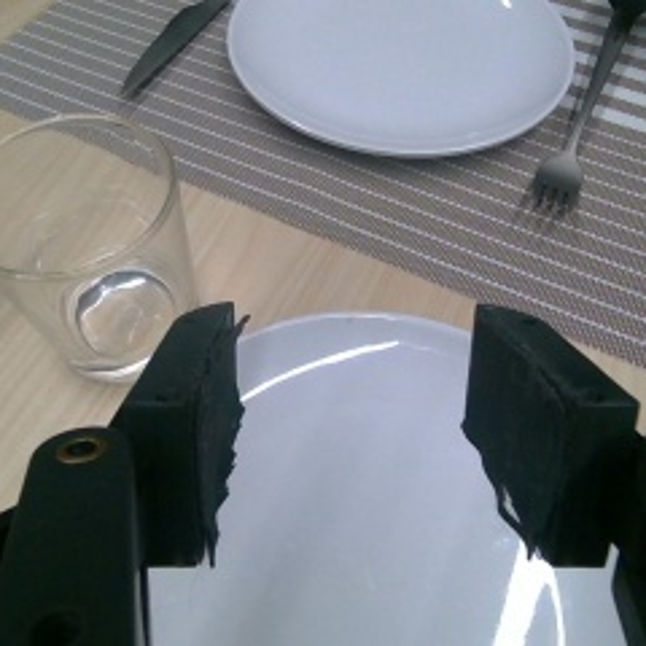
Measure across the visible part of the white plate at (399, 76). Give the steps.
True size: about 18.5 cm
Edge pixels: (238, 78), (569, 78)
Apparent size = 569 - 238 = 331 px
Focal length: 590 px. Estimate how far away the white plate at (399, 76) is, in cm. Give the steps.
Depth = focal length * true size / apparent size = 590 * 18.5 / 331 = 33.0 cm
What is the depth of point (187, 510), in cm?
7.7
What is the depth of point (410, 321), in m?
0.237
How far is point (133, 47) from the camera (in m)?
0.367
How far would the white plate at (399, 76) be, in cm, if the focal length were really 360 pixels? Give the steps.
Depth = focal length * true size / apparent size = 360 * 18.5 / 331 = 20.1 cm
